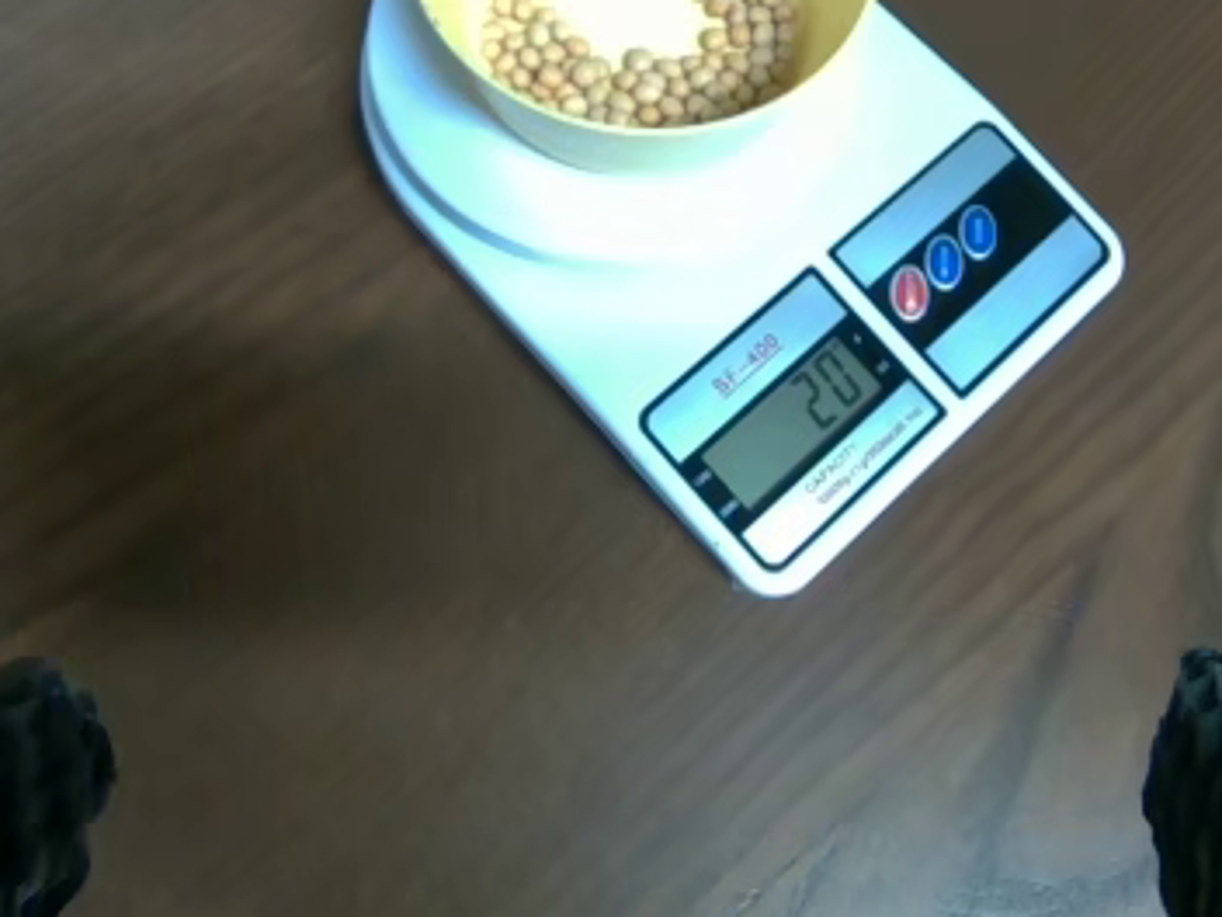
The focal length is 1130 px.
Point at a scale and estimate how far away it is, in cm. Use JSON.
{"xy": [786, 307], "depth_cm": 31.1}
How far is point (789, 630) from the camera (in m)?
0.300
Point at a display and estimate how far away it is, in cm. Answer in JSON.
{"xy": [817, 401], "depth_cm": 30.5}
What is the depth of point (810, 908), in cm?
27.7
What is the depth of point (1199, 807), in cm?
9.0
